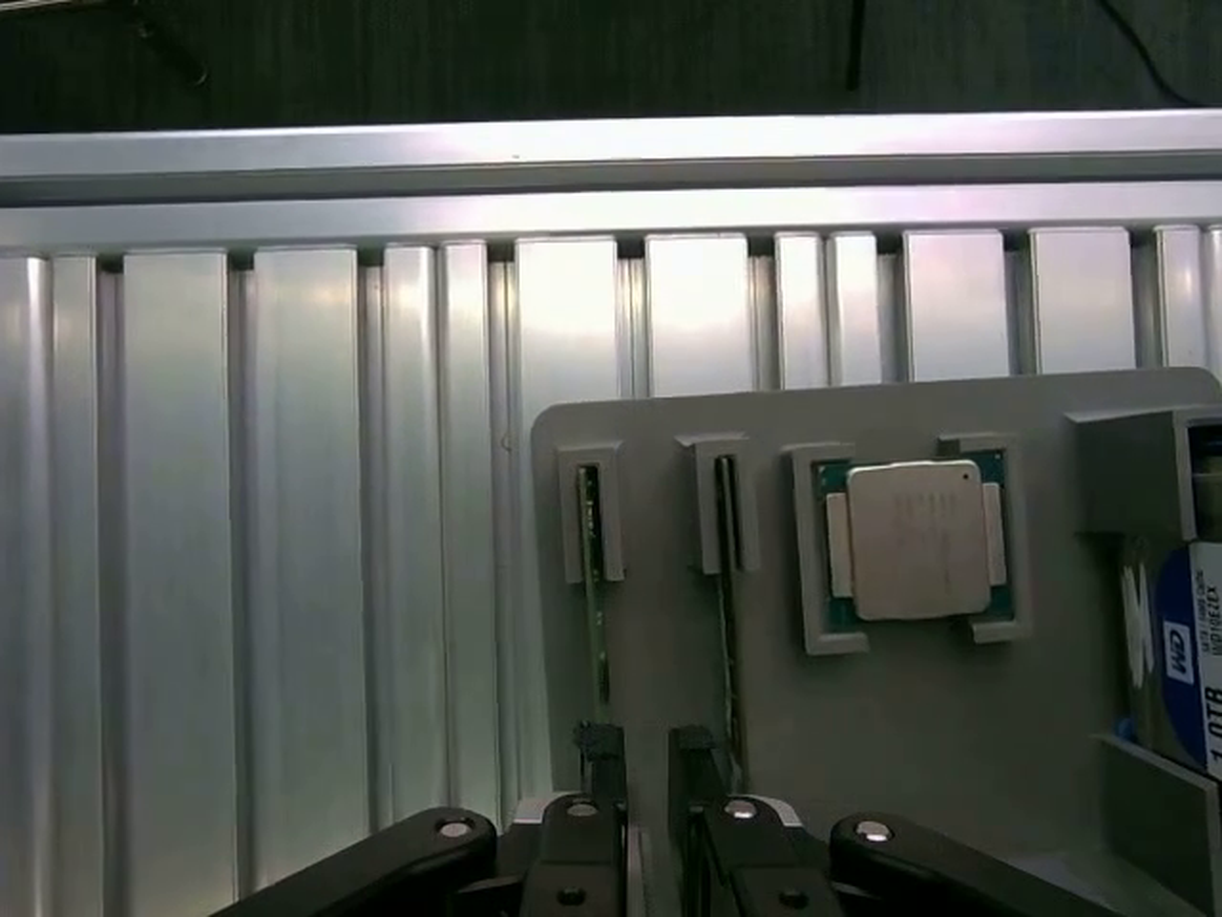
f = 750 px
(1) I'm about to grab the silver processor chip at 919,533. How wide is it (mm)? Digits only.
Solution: 38
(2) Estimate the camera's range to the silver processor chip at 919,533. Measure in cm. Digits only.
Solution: 20.6
